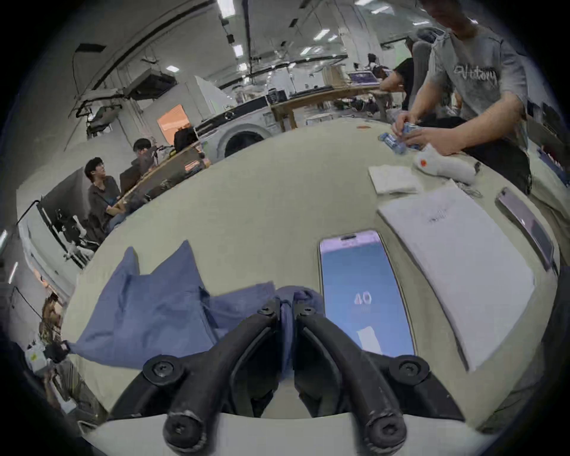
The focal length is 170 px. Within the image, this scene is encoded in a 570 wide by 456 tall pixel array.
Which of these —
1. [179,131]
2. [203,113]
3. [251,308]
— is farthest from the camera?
[203,113]

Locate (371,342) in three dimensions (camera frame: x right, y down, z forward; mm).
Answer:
(65, 87, 97)

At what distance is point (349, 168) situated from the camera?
30.8cm

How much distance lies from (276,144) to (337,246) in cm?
64.5

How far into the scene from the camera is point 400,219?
0.168m

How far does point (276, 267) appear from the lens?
191 millimetres

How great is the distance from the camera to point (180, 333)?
0.449ft

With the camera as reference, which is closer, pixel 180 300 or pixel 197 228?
pixel 180 300

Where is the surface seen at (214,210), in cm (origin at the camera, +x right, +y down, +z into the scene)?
(-16.2, -4.0, 36.8)

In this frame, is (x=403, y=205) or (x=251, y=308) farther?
(x=403, y=205)

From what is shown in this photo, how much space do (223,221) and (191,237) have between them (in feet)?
0.270

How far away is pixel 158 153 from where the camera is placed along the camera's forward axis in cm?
106.5

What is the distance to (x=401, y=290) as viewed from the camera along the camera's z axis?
118mm

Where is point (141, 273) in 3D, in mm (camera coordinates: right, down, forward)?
(-322, 102, 281)

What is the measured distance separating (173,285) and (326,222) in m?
0.241

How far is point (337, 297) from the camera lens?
0.447ft

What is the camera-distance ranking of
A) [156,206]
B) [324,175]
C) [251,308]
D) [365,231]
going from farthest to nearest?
[156,206] > [324,175] > [365,231] > [251,308]

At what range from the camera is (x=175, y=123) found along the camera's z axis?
4377 millimetres

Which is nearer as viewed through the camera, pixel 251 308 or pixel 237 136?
pixel 251 308

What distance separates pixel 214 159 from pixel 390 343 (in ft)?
4.623

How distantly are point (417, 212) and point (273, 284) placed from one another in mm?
192

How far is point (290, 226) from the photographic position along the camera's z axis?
0.237 m

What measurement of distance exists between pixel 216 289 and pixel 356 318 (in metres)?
0.162
